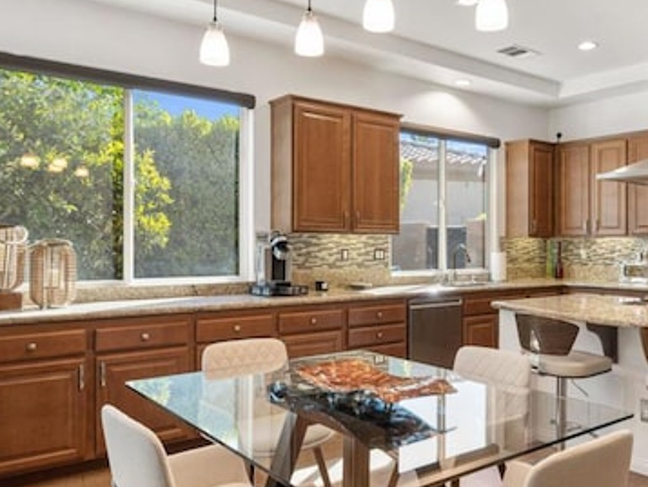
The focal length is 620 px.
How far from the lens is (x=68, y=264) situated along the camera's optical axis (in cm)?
391

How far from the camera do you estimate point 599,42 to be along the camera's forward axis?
5.04 metres

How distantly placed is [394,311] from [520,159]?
102 inches

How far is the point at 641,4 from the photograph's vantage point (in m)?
4.18

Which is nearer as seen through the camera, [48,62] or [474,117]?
[48,62]

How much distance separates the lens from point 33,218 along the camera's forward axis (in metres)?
4.15

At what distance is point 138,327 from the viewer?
381 centimetres

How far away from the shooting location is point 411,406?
215 cm

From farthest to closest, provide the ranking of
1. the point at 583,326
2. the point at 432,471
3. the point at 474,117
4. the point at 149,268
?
1. the point at 474,117
2. the point at 149,268
3. the point at 583,326
4. the point at 432,471

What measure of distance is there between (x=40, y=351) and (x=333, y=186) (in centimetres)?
232

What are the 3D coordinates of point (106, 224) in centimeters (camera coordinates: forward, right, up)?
(439, -143, 13)

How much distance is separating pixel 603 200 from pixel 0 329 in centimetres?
521

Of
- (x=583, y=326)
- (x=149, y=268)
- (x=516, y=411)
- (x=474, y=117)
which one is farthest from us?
(x=474, y=117)

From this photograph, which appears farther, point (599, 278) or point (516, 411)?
point (599, 278)

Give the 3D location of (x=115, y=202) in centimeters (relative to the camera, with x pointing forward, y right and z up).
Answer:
(443, -138, 28)

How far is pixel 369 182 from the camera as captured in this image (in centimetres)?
510

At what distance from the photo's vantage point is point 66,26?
417cm

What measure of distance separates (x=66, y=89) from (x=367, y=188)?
7.31 ft

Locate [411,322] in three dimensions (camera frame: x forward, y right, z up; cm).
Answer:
(487, 70, -62)

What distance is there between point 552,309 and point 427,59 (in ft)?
8.92

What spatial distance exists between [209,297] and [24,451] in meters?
1.49

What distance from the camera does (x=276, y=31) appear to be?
4.62 m

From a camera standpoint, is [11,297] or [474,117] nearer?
[11,297]
